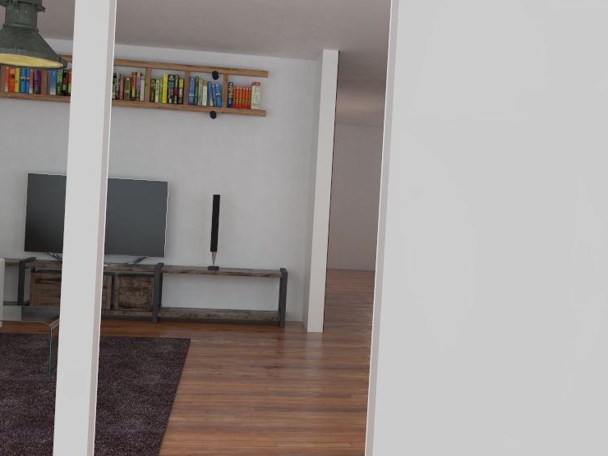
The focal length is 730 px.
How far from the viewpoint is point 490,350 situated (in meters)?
2.06

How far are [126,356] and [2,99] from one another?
301 cm

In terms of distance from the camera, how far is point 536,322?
2.07 m

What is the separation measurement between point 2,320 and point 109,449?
153 cm

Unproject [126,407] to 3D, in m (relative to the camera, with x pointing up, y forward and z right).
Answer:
(-0.95, 3.90, -0.93)

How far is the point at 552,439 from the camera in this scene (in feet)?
6.86

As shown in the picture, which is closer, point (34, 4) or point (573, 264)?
point (573, 264)

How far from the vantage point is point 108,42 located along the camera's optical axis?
193 cm

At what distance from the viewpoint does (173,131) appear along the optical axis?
22.4 feet

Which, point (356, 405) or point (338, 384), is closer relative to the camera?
point (356, 405)

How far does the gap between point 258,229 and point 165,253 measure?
90 cm

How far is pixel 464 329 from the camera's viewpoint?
2052 millimetres

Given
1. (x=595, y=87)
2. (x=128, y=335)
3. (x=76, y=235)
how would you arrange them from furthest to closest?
(x=128, y=335) → (x=595, y=87) → (x=76, y=235)

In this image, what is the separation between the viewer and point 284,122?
22.8ft

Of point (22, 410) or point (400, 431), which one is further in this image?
point (22, 410)

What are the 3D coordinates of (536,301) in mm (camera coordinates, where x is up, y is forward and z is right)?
(-209, 2070, 664)

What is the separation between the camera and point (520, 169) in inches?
80.6

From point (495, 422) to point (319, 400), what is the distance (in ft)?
7.61

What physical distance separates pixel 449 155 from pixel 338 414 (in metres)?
2.37

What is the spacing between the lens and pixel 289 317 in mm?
7032

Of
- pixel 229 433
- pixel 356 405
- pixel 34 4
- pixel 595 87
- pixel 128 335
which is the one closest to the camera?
pixel 595 87

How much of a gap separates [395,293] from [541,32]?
846 mm

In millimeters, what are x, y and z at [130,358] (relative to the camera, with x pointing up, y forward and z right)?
(-894, 5043, -1188)
